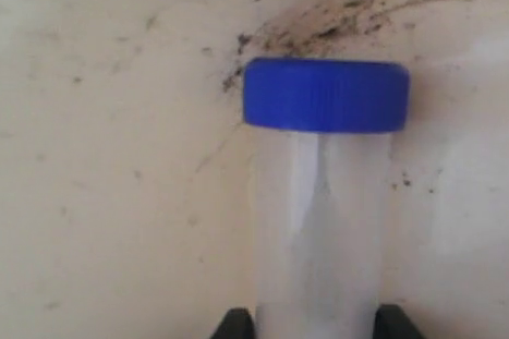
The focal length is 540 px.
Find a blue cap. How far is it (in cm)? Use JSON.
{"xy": [317, 96], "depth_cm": 9.0}
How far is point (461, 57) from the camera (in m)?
0.102
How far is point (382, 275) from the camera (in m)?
0.113
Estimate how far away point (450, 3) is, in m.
0.101
